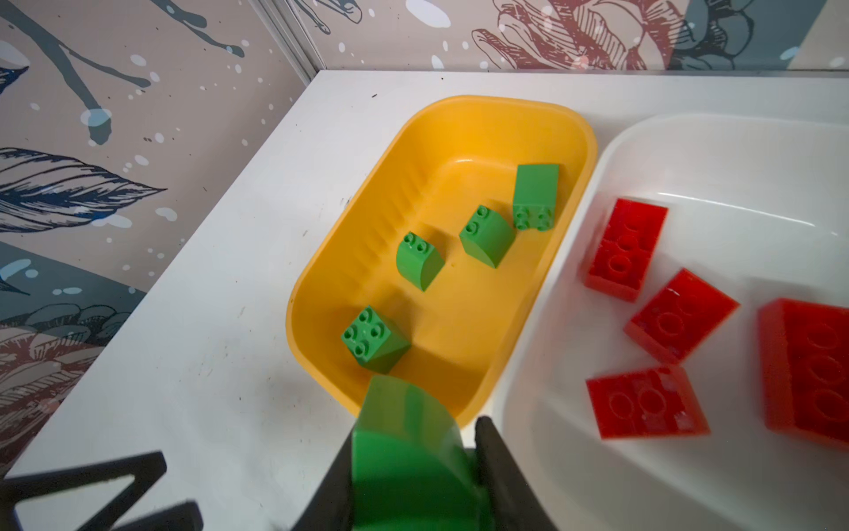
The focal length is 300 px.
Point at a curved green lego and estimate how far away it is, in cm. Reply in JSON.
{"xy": [420, 262], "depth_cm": 24.5}
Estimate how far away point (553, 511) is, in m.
0.176
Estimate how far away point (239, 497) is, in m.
0.243
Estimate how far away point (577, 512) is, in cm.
17.1
